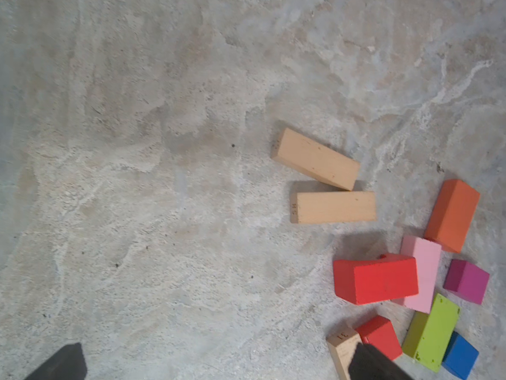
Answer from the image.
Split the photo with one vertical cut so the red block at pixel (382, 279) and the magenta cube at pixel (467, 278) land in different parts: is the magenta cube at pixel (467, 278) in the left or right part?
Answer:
right
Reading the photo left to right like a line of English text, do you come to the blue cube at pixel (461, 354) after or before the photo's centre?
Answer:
after
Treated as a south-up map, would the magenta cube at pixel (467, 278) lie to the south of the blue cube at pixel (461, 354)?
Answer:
yes
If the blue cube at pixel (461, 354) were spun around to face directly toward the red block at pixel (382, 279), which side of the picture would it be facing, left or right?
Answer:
left
